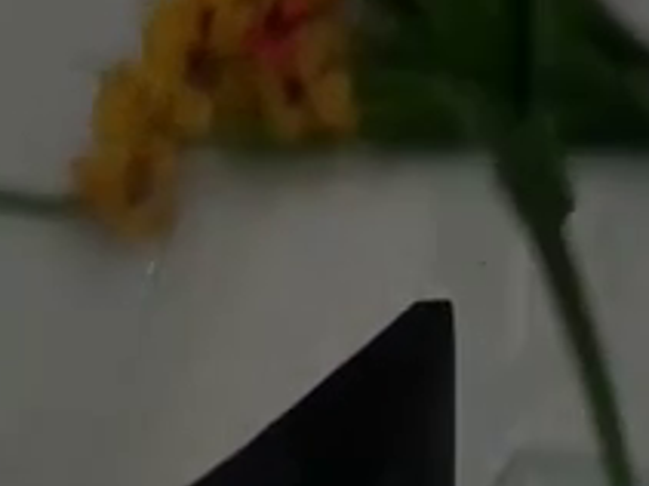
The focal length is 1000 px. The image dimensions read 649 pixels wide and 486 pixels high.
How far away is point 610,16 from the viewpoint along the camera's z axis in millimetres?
339

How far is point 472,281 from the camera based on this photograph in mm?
302

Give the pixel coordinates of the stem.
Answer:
[592,358]

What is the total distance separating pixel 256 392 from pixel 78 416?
0.145 feet

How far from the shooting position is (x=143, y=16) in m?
0.34

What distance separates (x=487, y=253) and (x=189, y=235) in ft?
0.29

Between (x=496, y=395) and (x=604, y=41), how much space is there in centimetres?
13.4

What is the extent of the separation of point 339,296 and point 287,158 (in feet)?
0.17

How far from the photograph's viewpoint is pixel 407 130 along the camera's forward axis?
0.32 meters

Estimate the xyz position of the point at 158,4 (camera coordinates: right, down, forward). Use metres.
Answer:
(-0.050, -0.074, 0.317)

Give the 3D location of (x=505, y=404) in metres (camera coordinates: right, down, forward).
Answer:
(0.052, 0.046, 0.281)

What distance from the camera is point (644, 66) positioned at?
0.34 metres

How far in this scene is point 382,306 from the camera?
29.4 centimetres

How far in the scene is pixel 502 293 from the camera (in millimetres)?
301

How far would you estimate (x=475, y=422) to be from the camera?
10.88 inches
